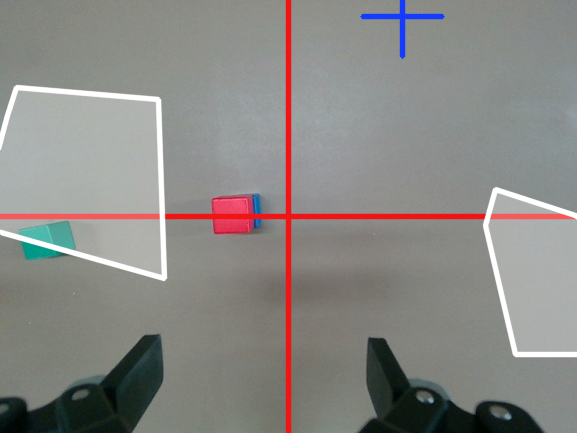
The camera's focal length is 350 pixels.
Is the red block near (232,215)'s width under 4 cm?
No.
